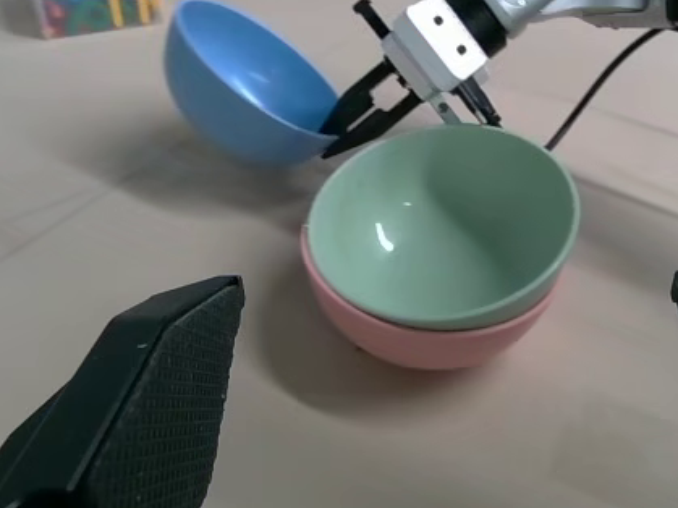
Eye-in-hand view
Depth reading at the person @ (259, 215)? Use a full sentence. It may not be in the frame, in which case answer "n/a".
n/a
Please report the distance between the lens and the pink bowl @ (416, 337). Use a full sentence. It may not be in the frame, in which case answer "n/a".
The z-distance from the camera to the pink bowl @ (416, 337) is 26.7cm.
